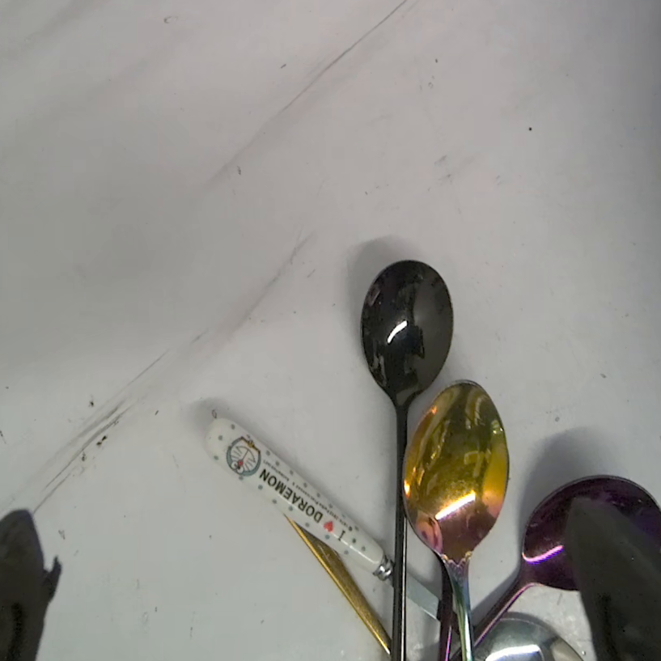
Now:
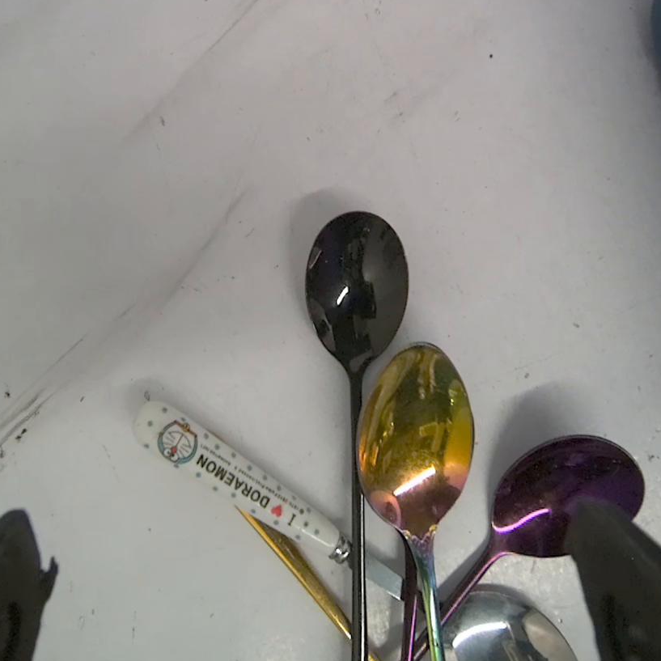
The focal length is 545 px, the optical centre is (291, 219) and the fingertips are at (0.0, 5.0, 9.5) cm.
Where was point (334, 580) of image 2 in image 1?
[375, 596]
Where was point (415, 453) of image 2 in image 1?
[455, 482]
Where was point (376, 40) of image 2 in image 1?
[429, 110]
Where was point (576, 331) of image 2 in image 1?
[603, 381]
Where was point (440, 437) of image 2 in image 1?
[480, 465]
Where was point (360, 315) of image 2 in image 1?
[409, 353]
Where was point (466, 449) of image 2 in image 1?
[502, 481]
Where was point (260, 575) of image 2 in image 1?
[308, 587]
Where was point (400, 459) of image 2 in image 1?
[443, 485]
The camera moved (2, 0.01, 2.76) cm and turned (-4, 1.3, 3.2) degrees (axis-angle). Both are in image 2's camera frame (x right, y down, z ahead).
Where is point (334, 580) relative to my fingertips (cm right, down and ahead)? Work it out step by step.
Match in image 1: (375, 596)
Lens distortion: small
With the camera's turn undone = (375, 596) rotated by (4, -1.3, -3.2) degrees = (378, 536)
Disparity in x = 378 − 334 = 44 px
Pixels from centre = 378 − 291 = 87 px
Depth = (focal length × move right − pixels from centre × move ahead) ÷ disparity = (545 × 2 − 87 × 2.76) ÷ 44 = (1090 − 240.12) ÷ 44 = 849.88 ÷ 44 = 19.3 cm
Right of the camera ≈ 1.5 cm
Down from the camera ≈ 12.0 cm
Offset = (right, down, depth) − fingertips = (1.5, 12.0, 19.3) − (0.0, 5.0, 9.5) = (1.5, 7.0, 9.8) cm
Is that point where the fingertips would close? no
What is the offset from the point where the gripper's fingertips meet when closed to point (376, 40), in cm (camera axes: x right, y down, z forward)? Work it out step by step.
Match in image 1: (429, 110)
Lens distortion: small
With the camera's turn undone = (429, 110) rotated by (4, -1.3, -3.2) degrees = (411, 63)
Disparity in x = 411 − 376 = 35 px
Pixels from centre = 411 − 291 = 120 px
Depth = (focal length × move right − pixels from centre × move ahead) ÷ disparity = (545 × 2 − 120 × 2.76) ÷ 35 = (1090 − 331.2) ÷ 35 = 758.8 ÷ 35 = 21.7 cm
Right of the camera ≈ 3.4 cm
Down from the camera ≈ -6.7 cm
Offset = (right, down, depth) − fingertips = (3.4, -6.7, 21.7) − (0.0, 5.0, 9.5) = (3.4, -11.7, 12.2) cm
Is that point where the fingertips would close? no
